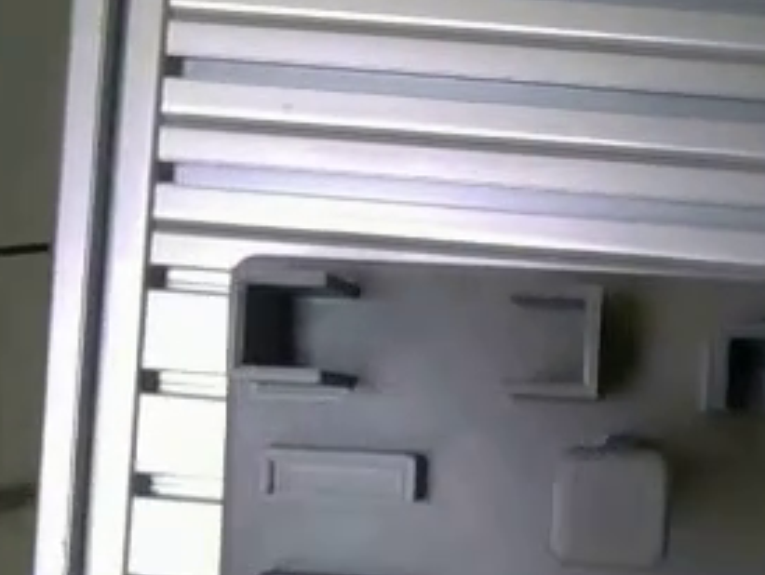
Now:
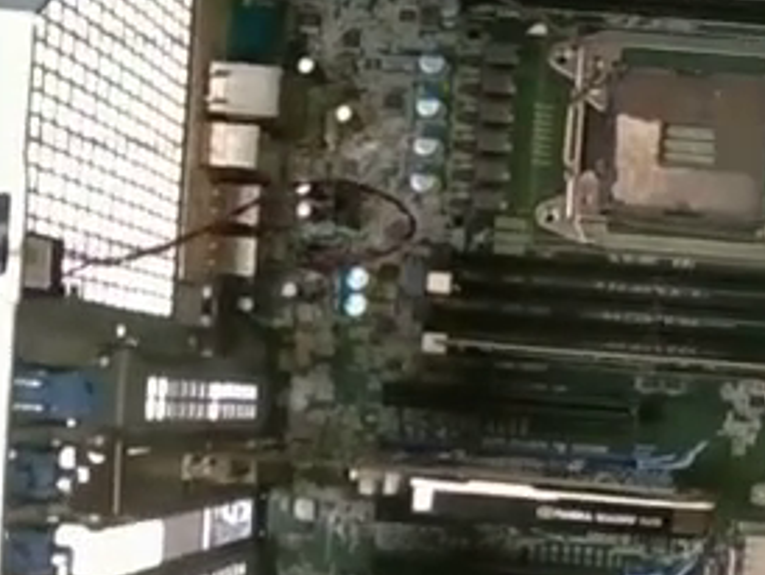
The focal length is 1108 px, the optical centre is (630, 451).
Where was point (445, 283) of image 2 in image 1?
out of view
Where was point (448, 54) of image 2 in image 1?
out of view
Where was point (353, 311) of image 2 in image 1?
out of view
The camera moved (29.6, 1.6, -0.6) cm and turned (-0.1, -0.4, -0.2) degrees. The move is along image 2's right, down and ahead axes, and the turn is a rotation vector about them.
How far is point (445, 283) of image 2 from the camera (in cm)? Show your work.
Match in image 1: out of view, so can't triangulate
Depth by eye: about 37.2 cm
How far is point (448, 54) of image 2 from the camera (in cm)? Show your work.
Match in image 1: out of view, so can't triangulate
Depth by eye: about 38.9 cm
